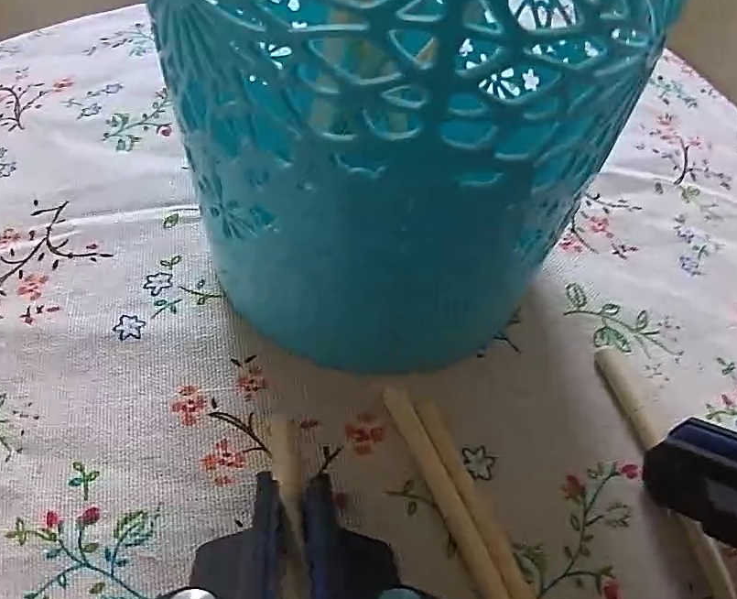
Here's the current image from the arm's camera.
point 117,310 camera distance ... 153 millimetres.
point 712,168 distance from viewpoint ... 240 millimetres.
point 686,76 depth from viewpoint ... 303 millimetres.
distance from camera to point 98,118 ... 211 millimetres.
